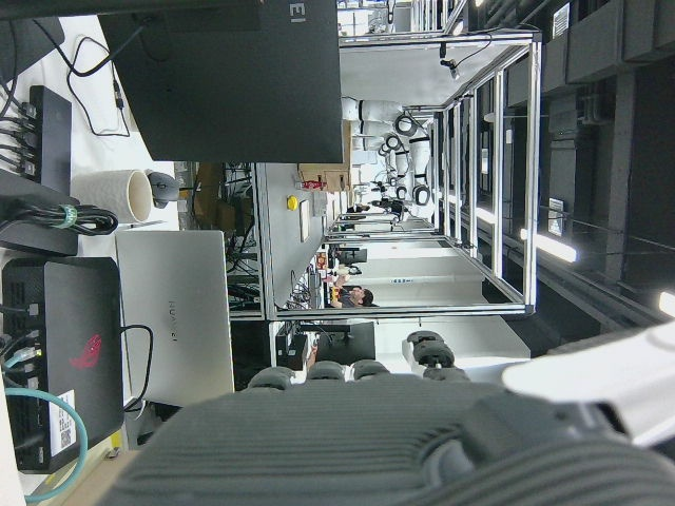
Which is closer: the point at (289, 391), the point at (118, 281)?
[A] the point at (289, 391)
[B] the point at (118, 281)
A

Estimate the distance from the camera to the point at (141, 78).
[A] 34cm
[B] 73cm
B

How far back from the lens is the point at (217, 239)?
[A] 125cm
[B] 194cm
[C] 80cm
C

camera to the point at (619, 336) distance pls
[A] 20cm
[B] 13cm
B

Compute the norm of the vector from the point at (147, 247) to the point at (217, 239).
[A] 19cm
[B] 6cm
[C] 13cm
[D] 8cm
C

